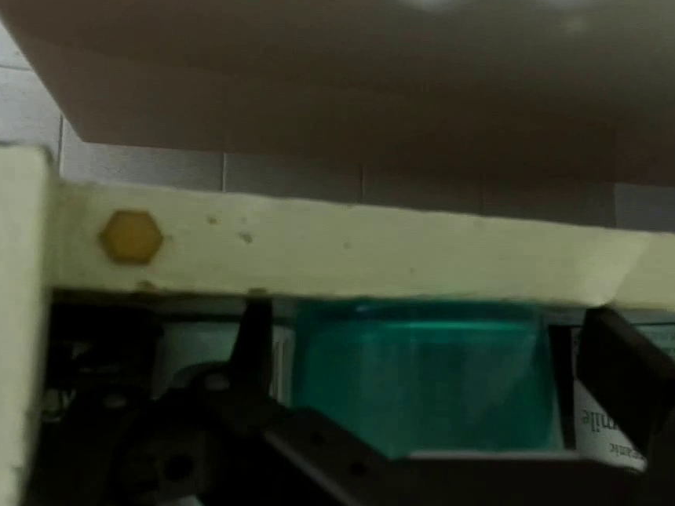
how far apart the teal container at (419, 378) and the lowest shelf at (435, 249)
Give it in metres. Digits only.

0.032

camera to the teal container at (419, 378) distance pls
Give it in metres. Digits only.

0.141

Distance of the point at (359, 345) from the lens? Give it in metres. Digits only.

0.143

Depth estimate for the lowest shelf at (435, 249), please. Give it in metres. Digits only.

0.136

